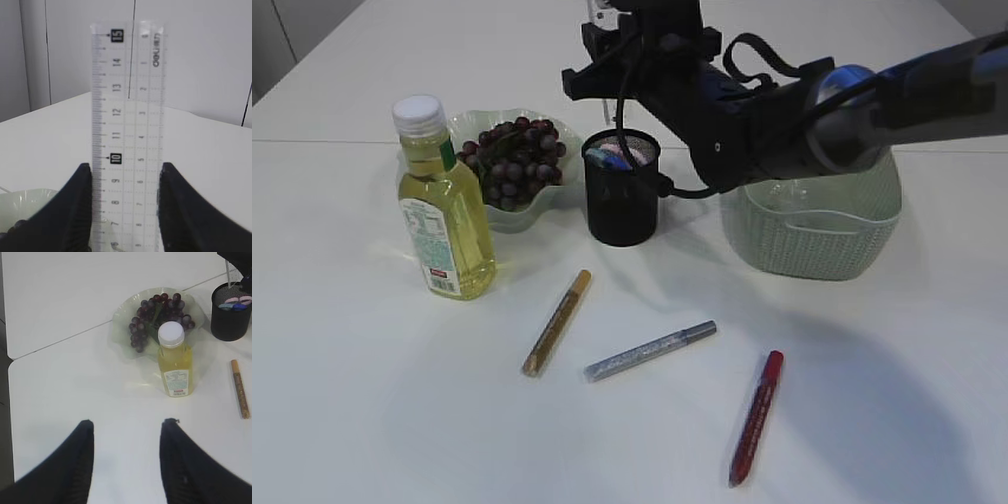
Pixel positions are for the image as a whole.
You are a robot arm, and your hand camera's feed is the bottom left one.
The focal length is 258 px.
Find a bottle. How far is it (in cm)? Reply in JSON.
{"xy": [175, 359], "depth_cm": 43.9}
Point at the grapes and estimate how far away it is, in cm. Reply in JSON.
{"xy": [155, 317], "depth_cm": 60.3}
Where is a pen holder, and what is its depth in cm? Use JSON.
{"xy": [232, 312], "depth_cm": 51.0}
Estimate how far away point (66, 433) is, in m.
0.59
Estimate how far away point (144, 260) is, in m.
0.80
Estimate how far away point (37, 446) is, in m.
0.59
